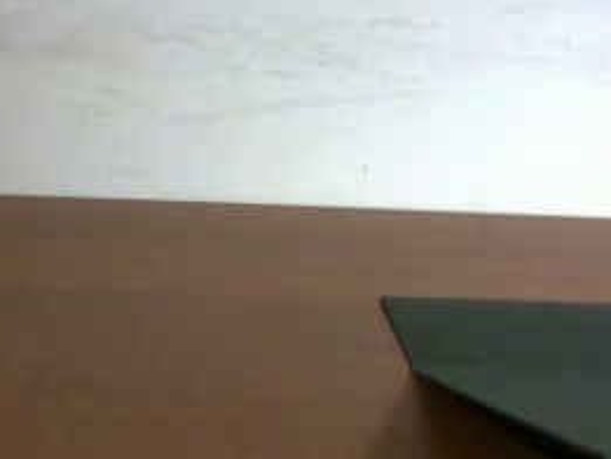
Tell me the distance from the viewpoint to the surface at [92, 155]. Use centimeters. 59.7 cm.
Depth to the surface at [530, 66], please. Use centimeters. 62.7 cm.
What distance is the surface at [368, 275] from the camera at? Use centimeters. 54.6 cm.
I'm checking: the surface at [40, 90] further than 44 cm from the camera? Yes.
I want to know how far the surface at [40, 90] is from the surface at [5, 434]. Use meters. 0.313 m.
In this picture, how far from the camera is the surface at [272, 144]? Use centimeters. 61.9 cm.
